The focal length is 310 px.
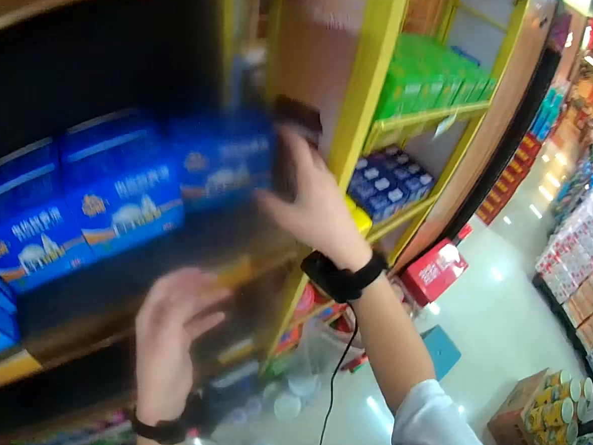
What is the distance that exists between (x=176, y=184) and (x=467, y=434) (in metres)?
0.438

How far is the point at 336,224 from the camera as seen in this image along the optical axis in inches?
12.52

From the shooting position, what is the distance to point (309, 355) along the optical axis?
1.311m

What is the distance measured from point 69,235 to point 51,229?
0.026 metres

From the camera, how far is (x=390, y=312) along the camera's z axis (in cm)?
32.3

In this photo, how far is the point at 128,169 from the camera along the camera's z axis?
0.296 meters

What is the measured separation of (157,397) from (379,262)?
0.259 m

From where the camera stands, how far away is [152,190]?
1.063ft

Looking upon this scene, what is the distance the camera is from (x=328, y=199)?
0.322 meters

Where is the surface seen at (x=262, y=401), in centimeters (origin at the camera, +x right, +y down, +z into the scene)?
(-11.8, 74.9, 113.2)

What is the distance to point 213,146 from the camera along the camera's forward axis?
1.169 feet

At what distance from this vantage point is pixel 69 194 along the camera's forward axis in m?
0.261

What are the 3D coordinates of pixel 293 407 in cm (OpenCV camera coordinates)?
(1.3, 80.3, 117.2)

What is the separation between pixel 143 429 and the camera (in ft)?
0.738

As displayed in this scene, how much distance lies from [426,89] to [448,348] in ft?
4.668

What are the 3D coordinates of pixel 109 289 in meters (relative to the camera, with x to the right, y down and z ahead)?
(-0.231, 0.084, 0.326)
